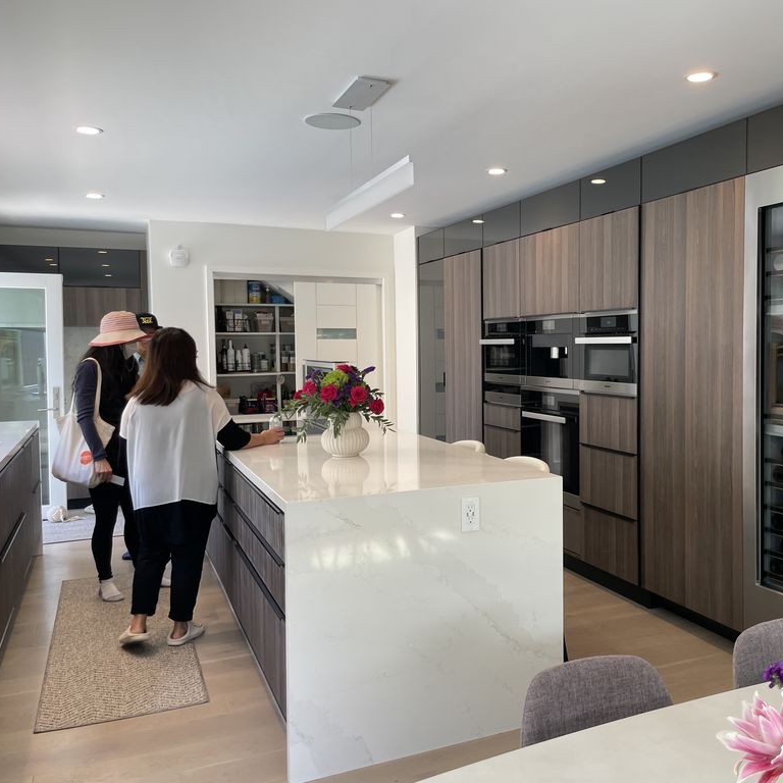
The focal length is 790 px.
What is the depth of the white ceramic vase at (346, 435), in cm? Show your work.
Edge pixels: (320, 437), (369, 437)
Actual size: about 20.6 cm
Apparent size = 369 - 320 = 49 px
Distance = focal length * actual size / apparent size = 790 * 20.6 / 49 = 332.1 cm
